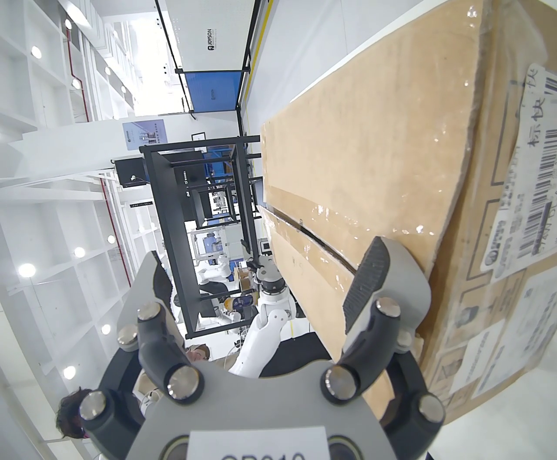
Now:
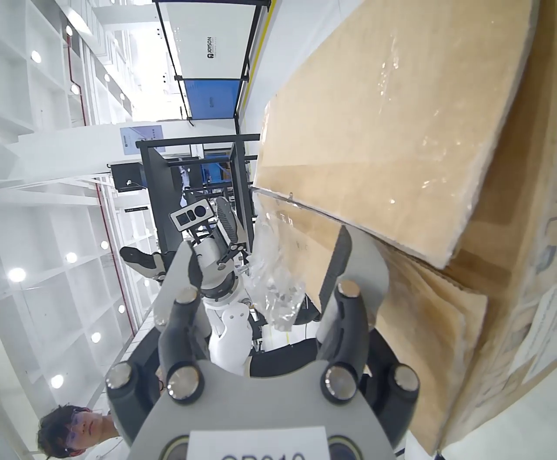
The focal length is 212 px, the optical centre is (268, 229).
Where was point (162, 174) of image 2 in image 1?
[165, 175]
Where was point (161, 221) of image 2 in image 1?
[164, 219]
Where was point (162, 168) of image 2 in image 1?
[165, 169]
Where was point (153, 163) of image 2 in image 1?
[156, 165]
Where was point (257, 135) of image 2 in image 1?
[258, 136]
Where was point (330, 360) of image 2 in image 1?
on the gripper
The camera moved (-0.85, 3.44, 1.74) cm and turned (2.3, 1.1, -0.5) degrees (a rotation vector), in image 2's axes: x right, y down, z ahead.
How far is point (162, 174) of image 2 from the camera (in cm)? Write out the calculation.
In image 1: (165, 175)
Lens distortion: small
With the camera's turn undone = (165, 175) rotated by (-2.3, -1.1, 0.5) degrees = (161, 183)
Parallax in y = 183 - 174 = 9 px, too small to triangulate
Depth: about 87.1 cm
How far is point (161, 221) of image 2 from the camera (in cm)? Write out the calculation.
In image 1: (164, 219)
Lens distortion: small
With the camera's turn undone = (164, 219) rotated by (-2.3, -1.1, 0.5) degrees = (159, 227)
Parallax in y = 227 - 221 = 6 px, too small to triangulate
Depth: about 78.8 cm
